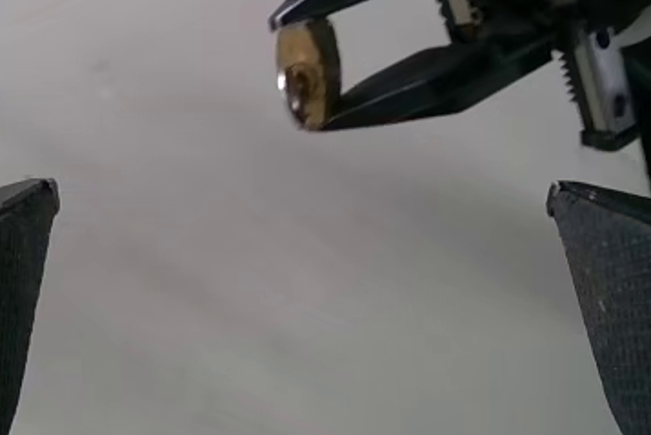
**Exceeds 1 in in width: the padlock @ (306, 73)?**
Nope.

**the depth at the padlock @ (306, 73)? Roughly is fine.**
0.17 m.

